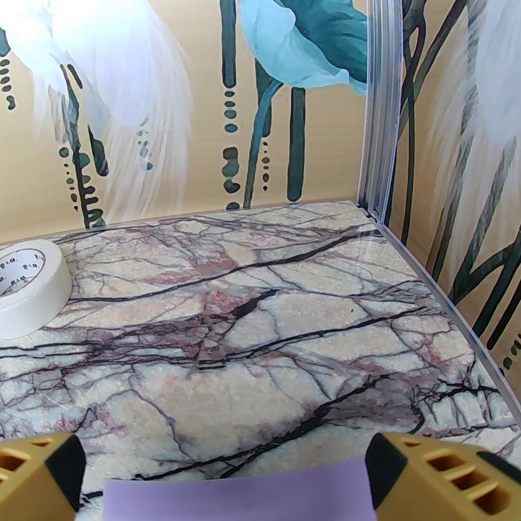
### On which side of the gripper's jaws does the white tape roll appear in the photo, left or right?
Left

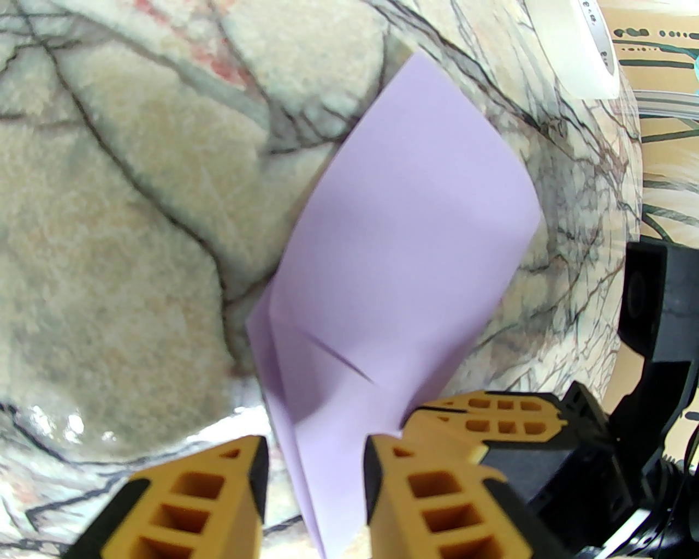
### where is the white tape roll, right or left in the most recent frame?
Right

